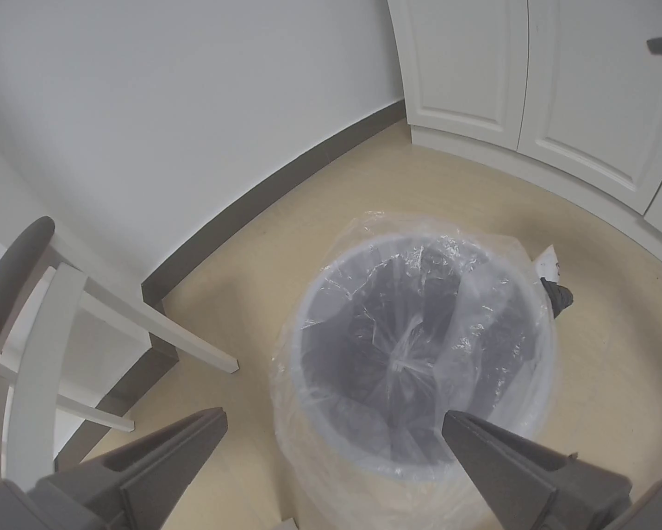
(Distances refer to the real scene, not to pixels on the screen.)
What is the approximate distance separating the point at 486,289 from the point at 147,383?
0.742 m

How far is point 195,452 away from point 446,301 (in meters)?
0.251

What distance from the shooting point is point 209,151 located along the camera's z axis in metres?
0.631

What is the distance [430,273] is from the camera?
0.822 ft

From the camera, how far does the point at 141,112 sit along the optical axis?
1.508 ft

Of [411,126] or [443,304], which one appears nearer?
[443,304]

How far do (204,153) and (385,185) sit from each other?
1.811 ft

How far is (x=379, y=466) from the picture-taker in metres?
0.130

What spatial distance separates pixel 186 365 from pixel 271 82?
84.1 cm

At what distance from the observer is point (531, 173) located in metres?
0.573

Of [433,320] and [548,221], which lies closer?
[433,320]

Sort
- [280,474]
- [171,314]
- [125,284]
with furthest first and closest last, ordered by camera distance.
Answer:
[171,314], [125,284], [280,474]

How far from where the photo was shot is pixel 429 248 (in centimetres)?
24.8

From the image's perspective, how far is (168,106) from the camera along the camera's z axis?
1.629 ft

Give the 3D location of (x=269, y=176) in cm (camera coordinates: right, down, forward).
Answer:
(-21.0, -30.6, 79.8)

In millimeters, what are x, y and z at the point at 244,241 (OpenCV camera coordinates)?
(-280, -81, 759)

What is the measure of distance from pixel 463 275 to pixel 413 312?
0.070m

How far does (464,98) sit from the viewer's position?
58.7 cm

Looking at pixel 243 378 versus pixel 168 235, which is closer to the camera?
pixel 243 378

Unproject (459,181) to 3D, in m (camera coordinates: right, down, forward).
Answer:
(0.387, -0.261, 0.668)

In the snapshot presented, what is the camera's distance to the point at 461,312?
8.55 inches

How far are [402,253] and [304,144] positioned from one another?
2.395 feet

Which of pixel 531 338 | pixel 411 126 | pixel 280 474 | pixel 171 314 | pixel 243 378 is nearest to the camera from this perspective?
pixel 531 338
